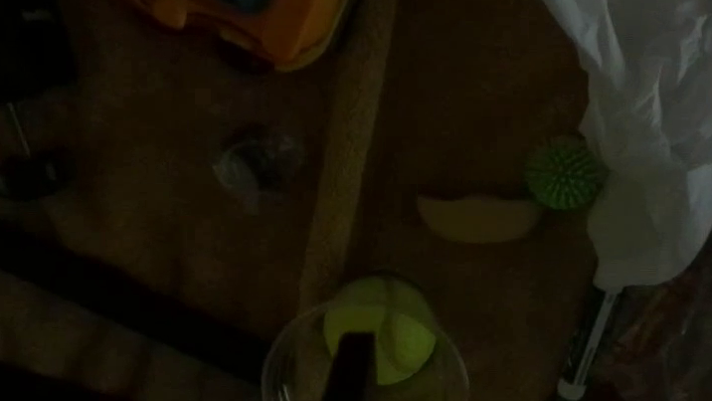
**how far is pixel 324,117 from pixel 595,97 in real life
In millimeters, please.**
142

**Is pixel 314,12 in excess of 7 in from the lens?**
Yes

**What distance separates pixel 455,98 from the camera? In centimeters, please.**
38

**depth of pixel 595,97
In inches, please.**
13

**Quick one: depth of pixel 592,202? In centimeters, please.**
38

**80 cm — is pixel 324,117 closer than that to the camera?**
Yes

